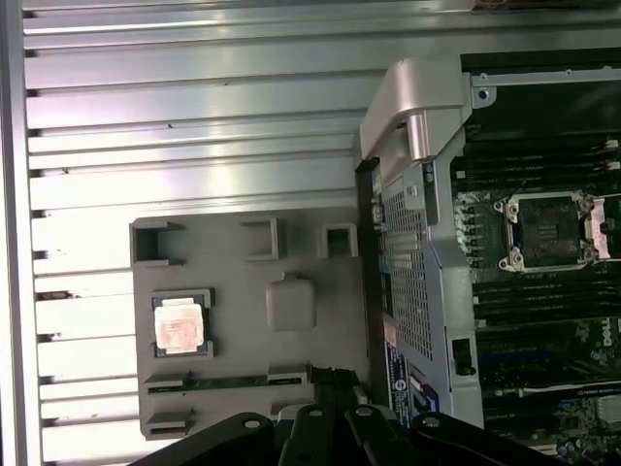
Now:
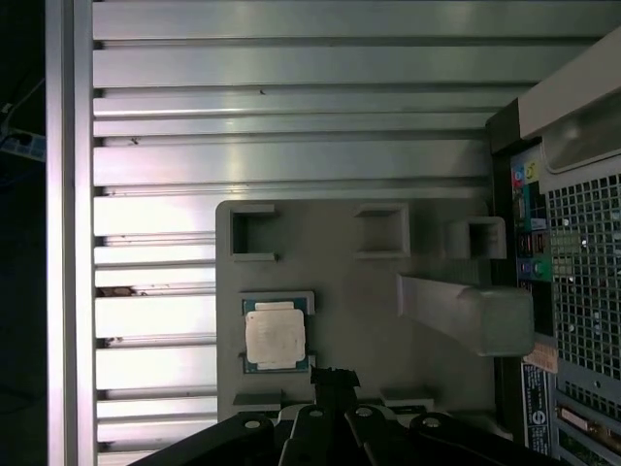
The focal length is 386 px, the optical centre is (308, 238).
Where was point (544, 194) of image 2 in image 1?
[383, 203]
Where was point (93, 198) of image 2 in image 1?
[31, 220]
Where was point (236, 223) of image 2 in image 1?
[143, 237]
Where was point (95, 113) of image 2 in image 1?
[30, 150]
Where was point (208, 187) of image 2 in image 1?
[127, 207]
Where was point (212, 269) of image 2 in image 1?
[131, 274]
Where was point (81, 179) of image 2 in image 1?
[21, 204]
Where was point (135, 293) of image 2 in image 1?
[70, 296]
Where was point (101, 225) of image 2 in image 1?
[39, 242]
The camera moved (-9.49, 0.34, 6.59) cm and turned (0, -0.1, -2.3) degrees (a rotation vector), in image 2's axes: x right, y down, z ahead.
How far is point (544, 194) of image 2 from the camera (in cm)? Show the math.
Same point in image 1: (383, 203)
Lens distortion: small
Corrected for the turn = (383, 203) rotated by (0, 0.1, 2.3) degrees = (385, 206)
Shift in x = 385 - 544 = -159 px
Pixels from centre = 385 - 308 = 77 px
Depth = (focal length * move right - pixels from centre * move ahead) / shift = (386 * (-9.49) - 77 * 6.59) / (-159) = (-3663.14 - 507.43) / (-159) = -4170.57 / (-159) = 26.2 cm
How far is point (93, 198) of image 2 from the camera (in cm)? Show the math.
Same point in image 1: (31, 220)
Lens distortion: small
Corrected for the turn = (31, 220) rotated by (0, 0.1, 2.3) degrees = (33, 209)
Shift in x = 33 - 93 = -60 px
Pixels from centre = 33 - 308 = -275 px
Depth = (focal length * move right - pixels from centre * move ahead) / shift = (386 * (-9.49) - (-275) * 6.59) / (-60) = (-3663.14 - (-1812.25)) / (-60) = -1850.89 / (-60) = 30.8 cm
